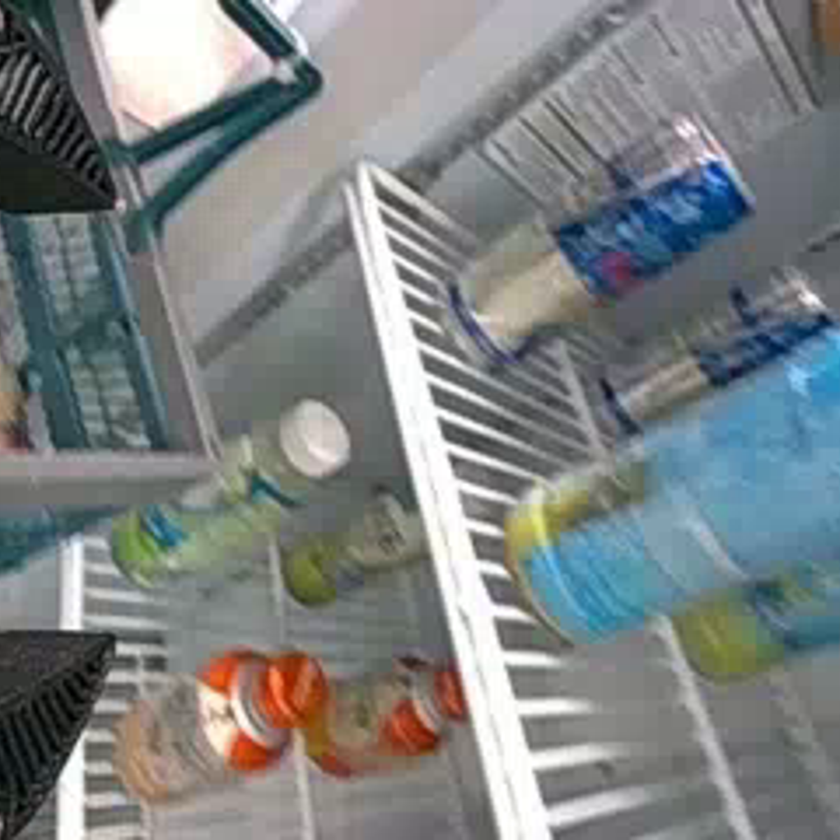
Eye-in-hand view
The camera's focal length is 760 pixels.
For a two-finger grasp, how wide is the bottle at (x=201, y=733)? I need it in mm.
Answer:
57
